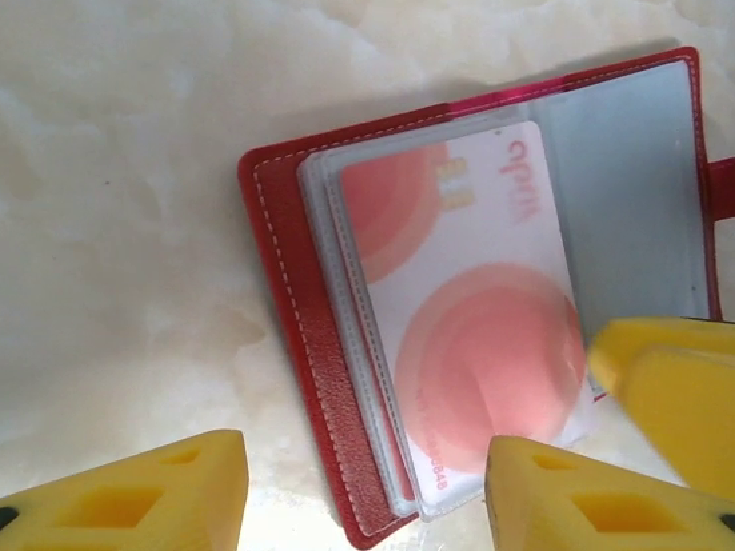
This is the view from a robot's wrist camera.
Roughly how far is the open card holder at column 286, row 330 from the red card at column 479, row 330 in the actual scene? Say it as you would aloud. five centimetres
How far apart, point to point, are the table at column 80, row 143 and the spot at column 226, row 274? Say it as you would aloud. four centimetres
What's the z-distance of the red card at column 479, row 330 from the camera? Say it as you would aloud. thirteen centimetres
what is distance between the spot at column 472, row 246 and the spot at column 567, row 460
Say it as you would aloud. six centimetres
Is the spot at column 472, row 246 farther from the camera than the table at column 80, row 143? yes
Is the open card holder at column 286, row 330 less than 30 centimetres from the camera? yes
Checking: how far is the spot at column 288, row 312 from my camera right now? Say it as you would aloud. twelve centimetres
